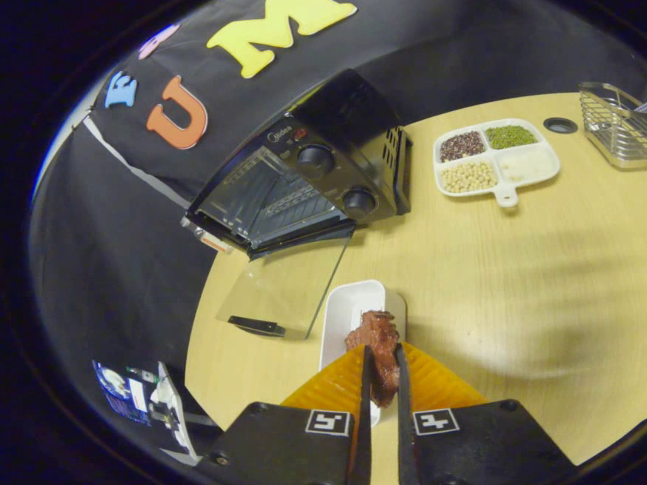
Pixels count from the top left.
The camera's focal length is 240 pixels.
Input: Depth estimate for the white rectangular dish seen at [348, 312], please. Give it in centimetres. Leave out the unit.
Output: 24.1
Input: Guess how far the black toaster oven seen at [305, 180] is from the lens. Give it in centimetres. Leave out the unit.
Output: 25.1
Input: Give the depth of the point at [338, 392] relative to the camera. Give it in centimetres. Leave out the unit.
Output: 8.6
